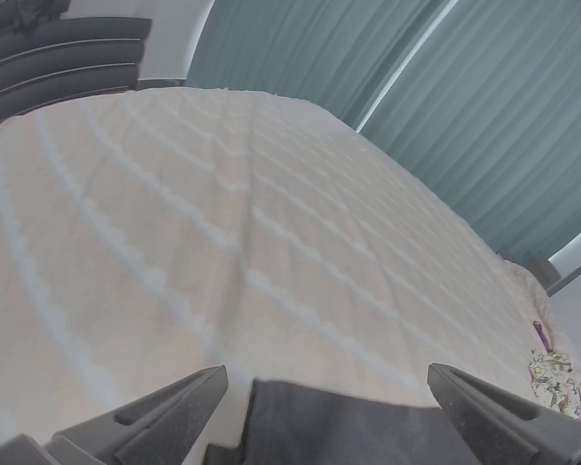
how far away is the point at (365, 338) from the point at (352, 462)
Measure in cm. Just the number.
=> 12.0
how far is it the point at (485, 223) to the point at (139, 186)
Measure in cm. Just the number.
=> 183.0
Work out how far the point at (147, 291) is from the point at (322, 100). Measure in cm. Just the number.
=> 156.5
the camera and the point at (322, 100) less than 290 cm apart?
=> yep
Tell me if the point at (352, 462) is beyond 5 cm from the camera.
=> yep
